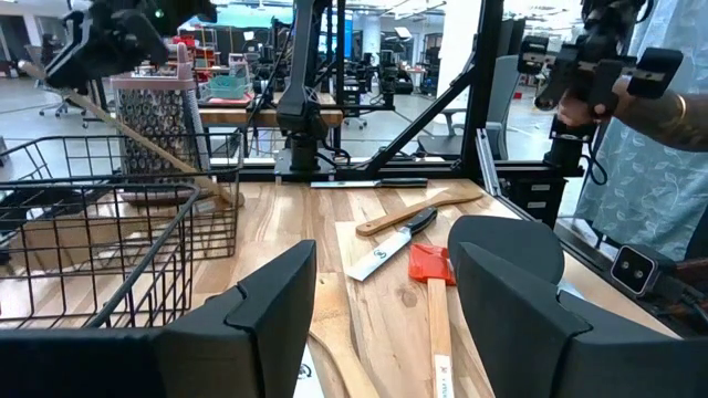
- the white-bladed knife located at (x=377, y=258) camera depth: 45.9 centimetres
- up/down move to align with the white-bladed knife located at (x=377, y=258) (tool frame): down by 16.8 centimetres
